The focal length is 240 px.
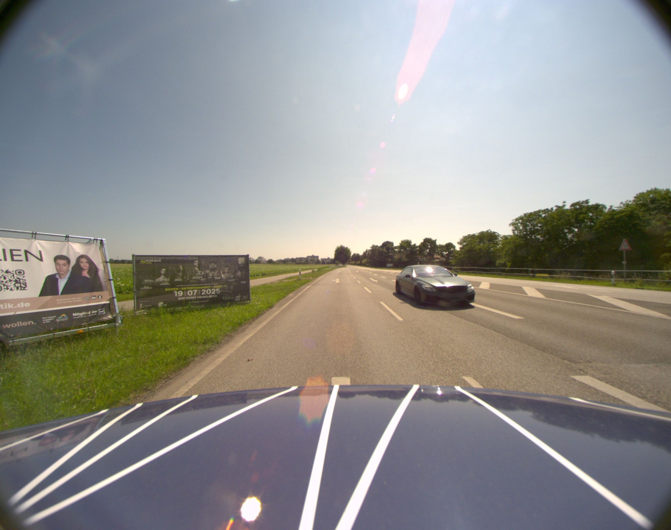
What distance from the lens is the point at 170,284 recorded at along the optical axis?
25.4ft

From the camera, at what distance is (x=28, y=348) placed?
4.03 m

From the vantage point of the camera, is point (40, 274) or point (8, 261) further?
point (40, 274)

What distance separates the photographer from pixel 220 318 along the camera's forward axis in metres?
7.23

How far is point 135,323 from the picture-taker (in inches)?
233

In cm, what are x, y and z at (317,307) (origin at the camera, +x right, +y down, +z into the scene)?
(-76, 155, 913)

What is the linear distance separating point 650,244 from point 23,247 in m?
63.0

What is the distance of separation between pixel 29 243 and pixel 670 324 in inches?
556

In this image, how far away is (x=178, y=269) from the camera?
7818 millimetres

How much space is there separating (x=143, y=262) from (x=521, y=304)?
42.6 feet

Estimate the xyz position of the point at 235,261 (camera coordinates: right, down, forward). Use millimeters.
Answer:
(-3724, -229, 8641)

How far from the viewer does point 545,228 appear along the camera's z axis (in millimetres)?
50318

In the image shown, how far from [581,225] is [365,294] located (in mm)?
58743

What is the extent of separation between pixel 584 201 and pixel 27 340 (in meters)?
71.4

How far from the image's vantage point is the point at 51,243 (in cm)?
474

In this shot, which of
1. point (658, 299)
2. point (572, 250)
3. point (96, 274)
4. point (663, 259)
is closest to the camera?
point (96, 274)

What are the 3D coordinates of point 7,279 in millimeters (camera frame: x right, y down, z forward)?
(-5838, 206, 4180)

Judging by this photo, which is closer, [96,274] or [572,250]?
[96,274]

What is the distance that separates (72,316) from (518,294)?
1530 cm

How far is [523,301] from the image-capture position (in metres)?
9.28

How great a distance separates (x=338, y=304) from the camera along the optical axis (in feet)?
31.7

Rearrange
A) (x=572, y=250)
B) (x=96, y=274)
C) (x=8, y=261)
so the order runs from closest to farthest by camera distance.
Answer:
(x=8, y=261) < (x=96, y=274) < (x=572, y=250)
